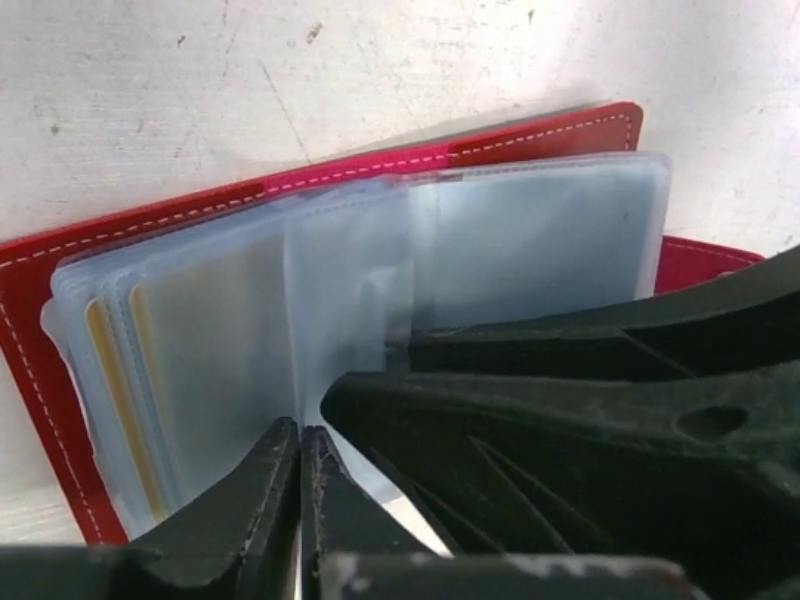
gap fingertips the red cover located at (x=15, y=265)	7.0 centimeters.
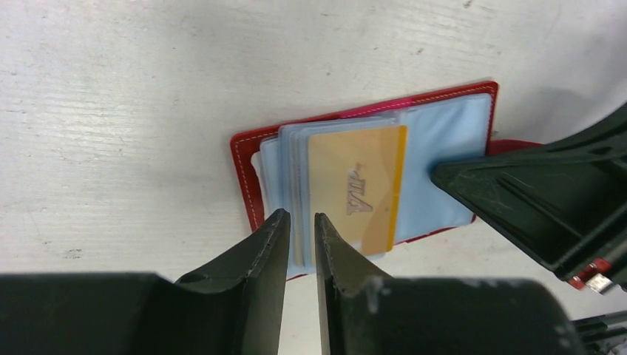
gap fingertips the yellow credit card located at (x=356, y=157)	5.1 centimeters.
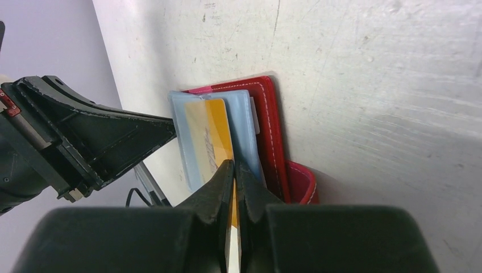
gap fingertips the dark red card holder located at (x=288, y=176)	3.9 centimeters.
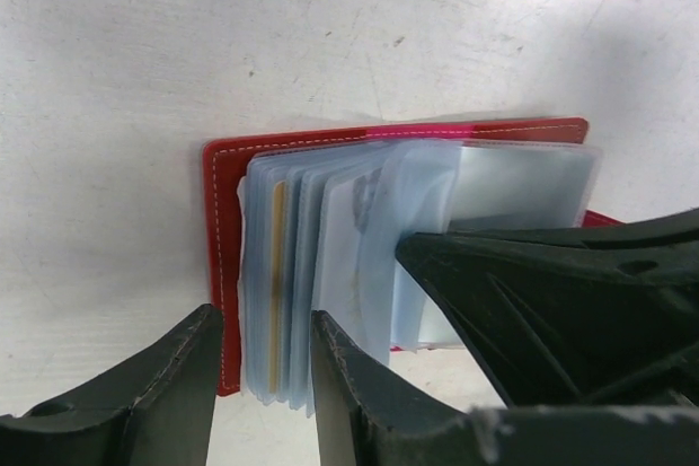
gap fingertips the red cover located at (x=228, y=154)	5.3 centimeters.
